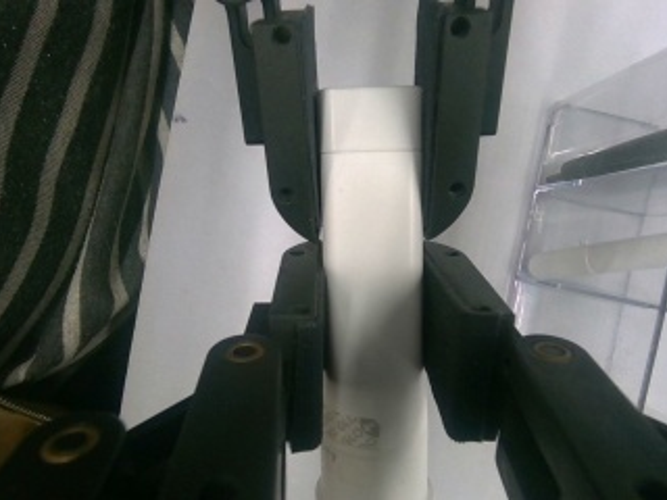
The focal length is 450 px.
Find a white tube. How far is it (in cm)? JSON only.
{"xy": [374, 446], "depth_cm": 7.9}
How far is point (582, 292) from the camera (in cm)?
21.2
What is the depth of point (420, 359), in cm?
7.9
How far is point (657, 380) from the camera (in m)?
0.220
